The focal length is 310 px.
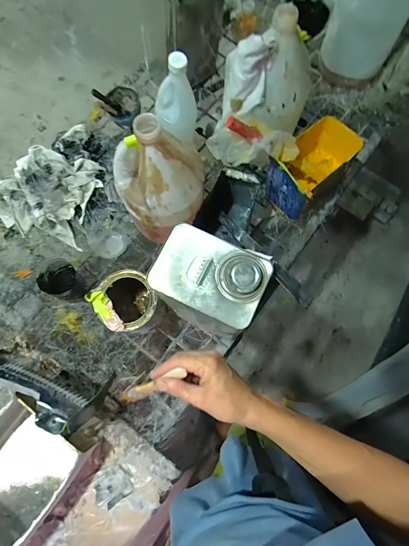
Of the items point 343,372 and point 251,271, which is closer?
point 251,271

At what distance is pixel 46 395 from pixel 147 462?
0.235m

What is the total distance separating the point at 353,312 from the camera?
1428 mm

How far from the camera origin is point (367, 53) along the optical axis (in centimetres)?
69.8

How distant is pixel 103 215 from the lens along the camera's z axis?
2.266 feet

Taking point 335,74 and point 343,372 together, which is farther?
point 343,372

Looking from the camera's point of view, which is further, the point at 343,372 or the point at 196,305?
the point at 343,372

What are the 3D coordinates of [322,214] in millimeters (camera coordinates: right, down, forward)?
(270, -134, 702)

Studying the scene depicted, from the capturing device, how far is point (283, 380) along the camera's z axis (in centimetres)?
133.4

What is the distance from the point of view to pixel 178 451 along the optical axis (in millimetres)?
1316

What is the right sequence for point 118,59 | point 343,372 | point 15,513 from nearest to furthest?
point 15,513 < point 343,372 < point 118,59

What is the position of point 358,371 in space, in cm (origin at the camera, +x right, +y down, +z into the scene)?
(68.5, 43.4, 135.6)

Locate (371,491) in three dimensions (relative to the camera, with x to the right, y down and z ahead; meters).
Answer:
(0.180, 0.235, 0.330)

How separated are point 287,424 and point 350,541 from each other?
4.90 inches

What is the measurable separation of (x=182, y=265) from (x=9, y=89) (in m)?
1.982

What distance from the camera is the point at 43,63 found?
5.884ft

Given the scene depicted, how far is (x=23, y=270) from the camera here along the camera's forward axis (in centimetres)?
68.2

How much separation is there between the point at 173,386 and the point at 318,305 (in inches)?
49.26

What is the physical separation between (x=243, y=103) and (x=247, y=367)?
3.591 ft

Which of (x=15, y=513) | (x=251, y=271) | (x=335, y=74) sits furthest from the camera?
(x=335, y=74)

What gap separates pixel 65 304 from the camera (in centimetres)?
66.1

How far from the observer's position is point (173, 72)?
496 millimetres

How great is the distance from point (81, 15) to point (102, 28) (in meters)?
0.216
